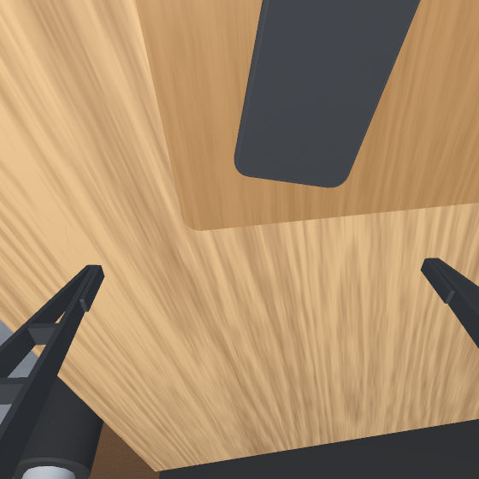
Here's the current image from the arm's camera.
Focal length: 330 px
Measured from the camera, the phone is 0.167m away.
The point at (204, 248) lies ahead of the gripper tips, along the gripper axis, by 0.105m.
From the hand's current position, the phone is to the right.
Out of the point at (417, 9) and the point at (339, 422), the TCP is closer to the point at (417, 9).
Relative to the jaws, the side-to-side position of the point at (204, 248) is 0.030m to the left.
